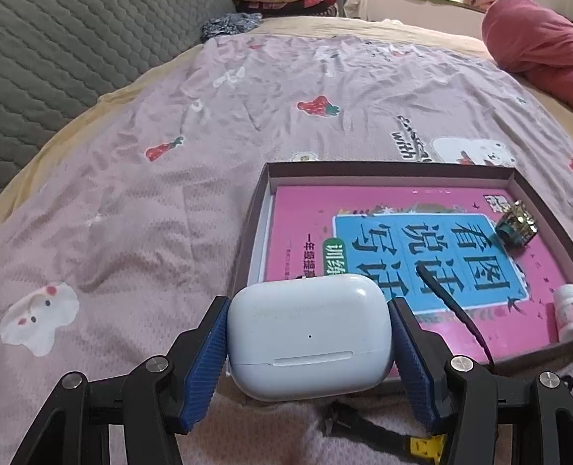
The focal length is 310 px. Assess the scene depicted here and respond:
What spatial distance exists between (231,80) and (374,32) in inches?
34.98

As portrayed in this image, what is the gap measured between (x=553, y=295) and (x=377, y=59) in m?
0.71

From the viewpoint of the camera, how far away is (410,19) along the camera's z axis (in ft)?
7.13

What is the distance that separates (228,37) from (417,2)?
91.23 inches

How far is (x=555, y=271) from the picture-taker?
0.22 metres

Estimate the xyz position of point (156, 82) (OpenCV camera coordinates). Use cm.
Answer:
(-30.6, -33.8, 61.1)

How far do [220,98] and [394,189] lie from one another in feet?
1.23

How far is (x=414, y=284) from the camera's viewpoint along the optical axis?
0.23 meters

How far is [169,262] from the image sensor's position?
0.27m

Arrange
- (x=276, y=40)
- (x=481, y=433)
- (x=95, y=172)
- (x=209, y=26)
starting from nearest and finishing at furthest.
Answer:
(x=481, y=433) < (x=95, y=172) < (x=276, y=40) < (x=209, y=26)

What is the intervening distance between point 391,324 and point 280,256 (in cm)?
16.9

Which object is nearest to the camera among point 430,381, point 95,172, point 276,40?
point 430,381

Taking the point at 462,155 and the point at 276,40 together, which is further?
the point at 276,40

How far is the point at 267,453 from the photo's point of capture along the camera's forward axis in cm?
15.1

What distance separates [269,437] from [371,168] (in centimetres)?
27.1

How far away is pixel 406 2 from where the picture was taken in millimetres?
2075

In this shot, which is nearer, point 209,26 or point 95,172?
point 95,172

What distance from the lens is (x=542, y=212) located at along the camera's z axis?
0.25 m

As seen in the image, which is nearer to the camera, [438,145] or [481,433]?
[481,433]

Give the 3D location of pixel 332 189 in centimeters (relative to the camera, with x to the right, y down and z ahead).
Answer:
(4.9, -4.6, 32.8)

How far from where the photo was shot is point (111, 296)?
0.24m

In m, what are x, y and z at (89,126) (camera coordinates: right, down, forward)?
(-0.388, -0.200, 0.493)

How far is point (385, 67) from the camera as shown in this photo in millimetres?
637
